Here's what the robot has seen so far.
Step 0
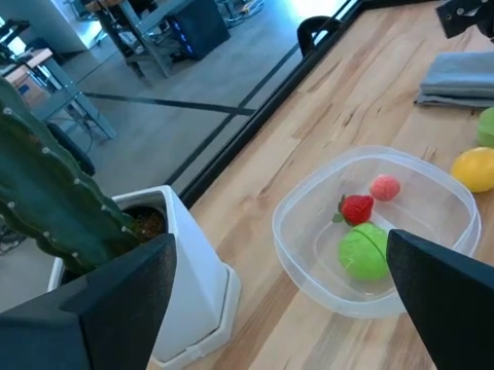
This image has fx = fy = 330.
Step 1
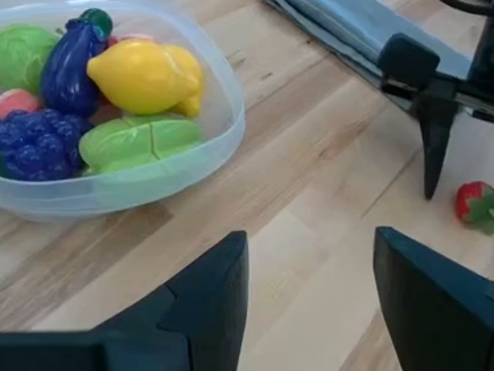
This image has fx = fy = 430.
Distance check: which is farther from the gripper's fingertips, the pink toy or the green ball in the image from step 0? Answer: The pink toy
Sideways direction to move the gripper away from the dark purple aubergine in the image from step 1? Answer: Right
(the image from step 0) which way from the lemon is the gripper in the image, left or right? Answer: Left
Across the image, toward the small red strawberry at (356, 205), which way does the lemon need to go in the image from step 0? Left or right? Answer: Left
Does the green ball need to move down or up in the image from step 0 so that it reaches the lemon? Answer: Up
